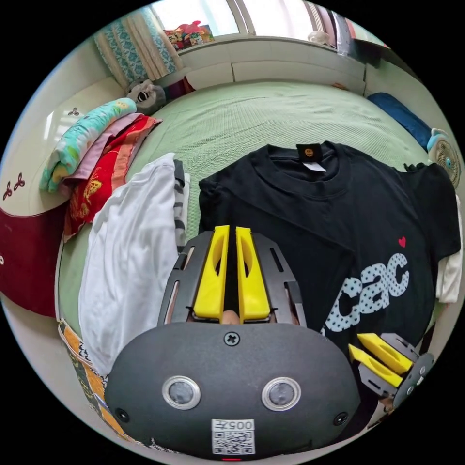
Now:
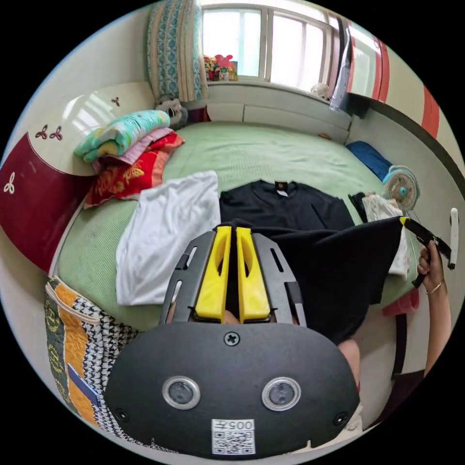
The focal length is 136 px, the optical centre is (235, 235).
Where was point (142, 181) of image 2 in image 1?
[101, 195]
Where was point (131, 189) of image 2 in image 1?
[94, 208]
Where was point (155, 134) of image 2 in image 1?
[115, 127]
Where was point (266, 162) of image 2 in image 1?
[273, 117]
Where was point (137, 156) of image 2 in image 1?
[93, 164]
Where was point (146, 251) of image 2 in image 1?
[98, 325]
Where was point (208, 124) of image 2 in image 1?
[192, 94]
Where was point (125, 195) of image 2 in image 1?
[91, 218]
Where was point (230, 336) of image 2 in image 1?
on the gripper
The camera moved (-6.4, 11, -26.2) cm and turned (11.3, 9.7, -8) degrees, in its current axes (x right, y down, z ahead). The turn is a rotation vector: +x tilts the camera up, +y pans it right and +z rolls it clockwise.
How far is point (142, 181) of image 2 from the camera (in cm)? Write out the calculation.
Match in image 1: (101, 195)
Lens distortion: too large to triangulate
Depth by eye ≈ 54.3 cm
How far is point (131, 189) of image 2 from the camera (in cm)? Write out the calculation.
Match in image 1: (94, 208)
Lens distortion: too large to triangulate
Depth by eye ≈ 53.7 cm
